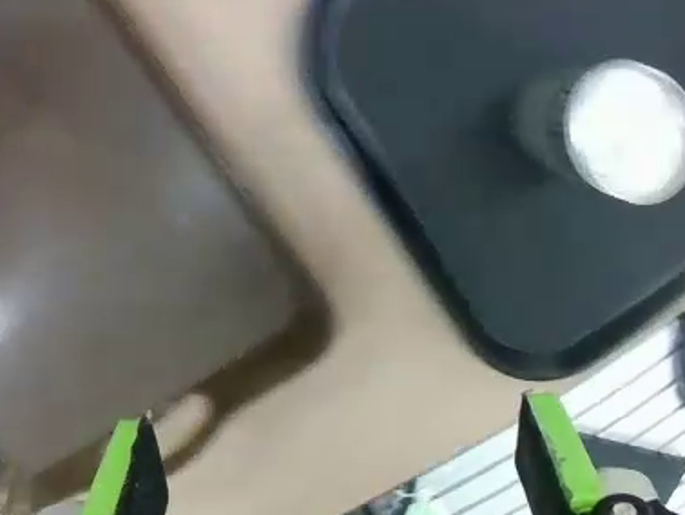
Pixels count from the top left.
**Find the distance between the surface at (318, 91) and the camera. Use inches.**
roughly 13.4 in

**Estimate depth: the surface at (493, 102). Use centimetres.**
roughly 34.4 cm

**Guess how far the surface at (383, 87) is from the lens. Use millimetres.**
roughly 341 mm

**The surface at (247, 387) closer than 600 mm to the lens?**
yep

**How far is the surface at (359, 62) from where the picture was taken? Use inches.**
roughly 13.3 in

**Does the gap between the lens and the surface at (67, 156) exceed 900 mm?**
nope

